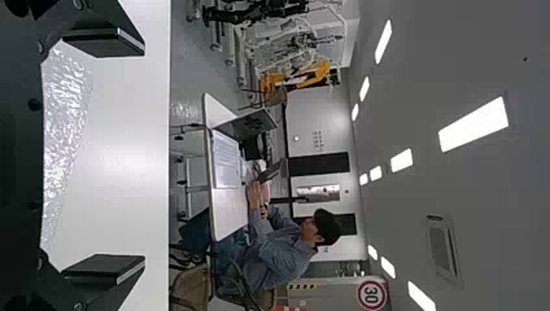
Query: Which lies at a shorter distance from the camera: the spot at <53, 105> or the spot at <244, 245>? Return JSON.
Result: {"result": "spot at <53, 105>"}
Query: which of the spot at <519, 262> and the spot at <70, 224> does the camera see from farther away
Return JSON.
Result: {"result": "spot at <519, 262>"}
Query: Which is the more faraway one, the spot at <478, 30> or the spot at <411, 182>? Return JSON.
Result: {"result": "spot at <411, 182>"}
